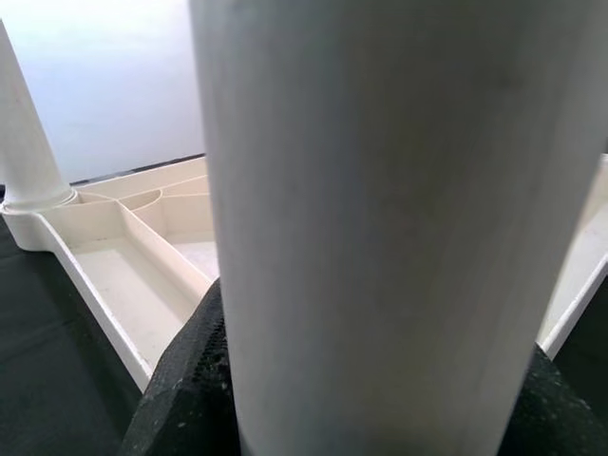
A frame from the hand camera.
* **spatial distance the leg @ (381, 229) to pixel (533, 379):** 4.3 cm
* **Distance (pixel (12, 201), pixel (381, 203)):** 42.0 cm
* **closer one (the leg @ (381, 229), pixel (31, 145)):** The leg @ (381, 229)
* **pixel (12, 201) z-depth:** 35.8 cm
